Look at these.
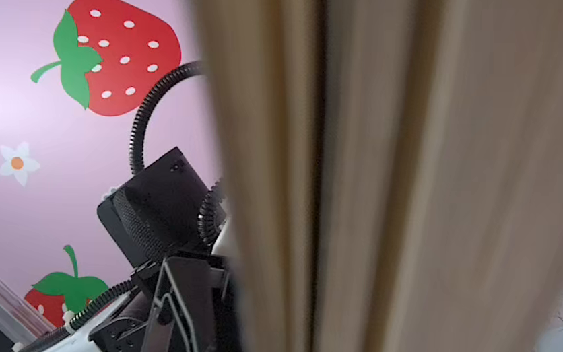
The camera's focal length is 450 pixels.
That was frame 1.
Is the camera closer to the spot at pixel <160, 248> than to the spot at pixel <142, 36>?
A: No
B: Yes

B

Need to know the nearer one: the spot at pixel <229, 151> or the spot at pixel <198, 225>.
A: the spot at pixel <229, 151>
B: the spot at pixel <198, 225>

A

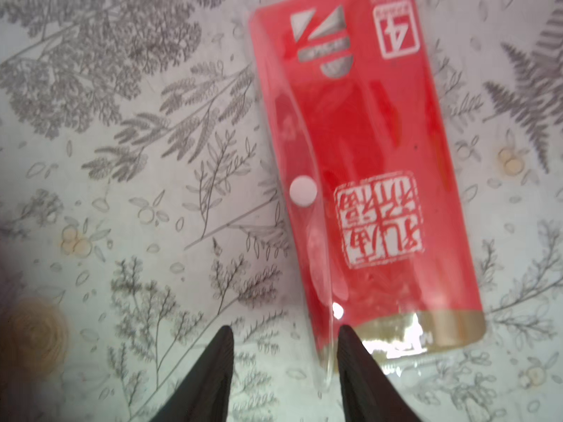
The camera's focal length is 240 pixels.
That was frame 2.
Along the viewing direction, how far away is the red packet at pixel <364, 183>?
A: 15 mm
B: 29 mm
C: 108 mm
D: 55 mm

C

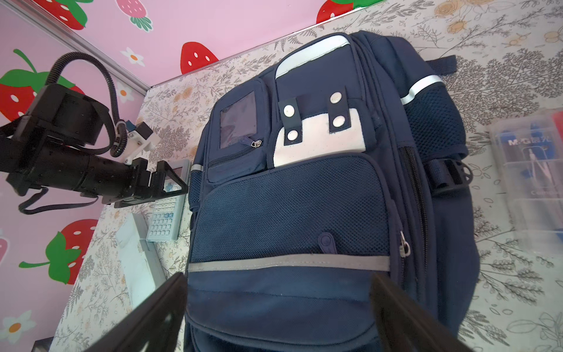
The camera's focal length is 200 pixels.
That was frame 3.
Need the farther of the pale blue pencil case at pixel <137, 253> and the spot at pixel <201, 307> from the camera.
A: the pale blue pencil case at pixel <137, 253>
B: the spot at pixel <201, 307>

A

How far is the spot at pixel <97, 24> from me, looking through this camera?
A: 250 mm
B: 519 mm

B

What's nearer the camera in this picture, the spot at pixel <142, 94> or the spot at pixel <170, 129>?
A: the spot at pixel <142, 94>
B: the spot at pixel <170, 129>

B

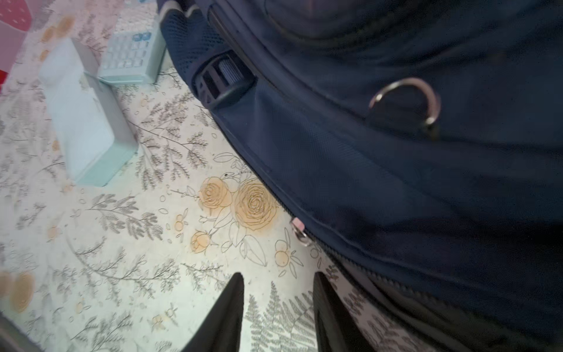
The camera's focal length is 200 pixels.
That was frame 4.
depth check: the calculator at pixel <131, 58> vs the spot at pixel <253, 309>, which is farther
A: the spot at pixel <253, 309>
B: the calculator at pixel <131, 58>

B

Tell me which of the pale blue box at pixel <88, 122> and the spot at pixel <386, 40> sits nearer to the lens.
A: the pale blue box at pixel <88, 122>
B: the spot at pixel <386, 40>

B

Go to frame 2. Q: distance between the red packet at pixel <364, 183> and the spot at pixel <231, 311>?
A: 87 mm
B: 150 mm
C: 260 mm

A

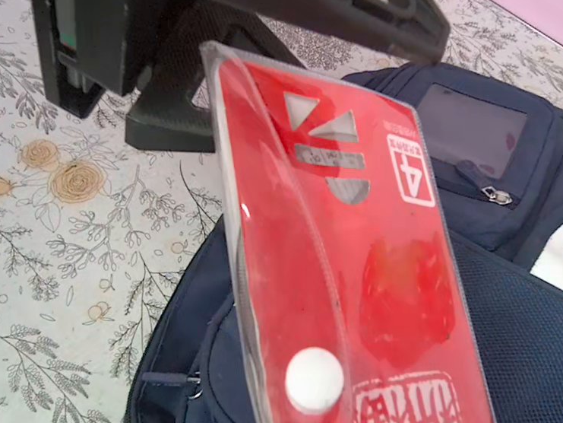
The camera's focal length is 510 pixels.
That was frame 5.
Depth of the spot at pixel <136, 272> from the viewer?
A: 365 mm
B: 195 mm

A

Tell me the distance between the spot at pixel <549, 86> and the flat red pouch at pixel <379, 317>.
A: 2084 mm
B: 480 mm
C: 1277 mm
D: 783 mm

B

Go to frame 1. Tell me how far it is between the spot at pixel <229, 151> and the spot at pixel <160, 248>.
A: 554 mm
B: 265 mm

B

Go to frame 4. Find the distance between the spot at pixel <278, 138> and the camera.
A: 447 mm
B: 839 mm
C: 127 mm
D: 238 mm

C

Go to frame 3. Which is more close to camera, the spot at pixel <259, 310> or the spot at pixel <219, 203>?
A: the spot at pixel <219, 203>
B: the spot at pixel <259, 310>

B

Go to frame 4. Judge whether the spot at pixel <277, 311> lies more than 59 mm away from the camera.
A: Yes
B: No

A

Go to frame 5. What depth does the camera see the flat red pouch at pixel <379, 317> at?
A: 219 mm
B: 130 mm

B

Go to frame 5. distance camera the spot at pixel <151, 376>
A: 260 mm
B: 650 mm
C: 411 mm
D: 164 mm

A

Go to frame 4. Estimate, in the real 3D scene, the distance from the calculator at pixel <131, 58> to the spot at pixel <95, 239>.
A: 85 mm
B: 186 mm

B

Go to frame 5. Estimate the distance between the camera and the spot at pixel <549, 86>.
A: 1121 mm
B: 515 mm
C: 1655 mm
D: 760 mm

B

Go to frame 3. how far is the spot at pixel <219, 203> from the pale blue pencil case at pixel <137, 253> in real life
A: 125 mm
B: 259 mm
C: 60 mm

B

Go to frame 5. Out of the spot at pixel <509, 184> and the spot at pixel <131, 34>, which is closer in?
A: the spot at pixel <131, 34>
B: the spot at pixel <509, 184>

A

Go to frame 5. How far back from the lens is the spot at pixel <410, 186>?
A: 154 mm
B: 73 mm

A

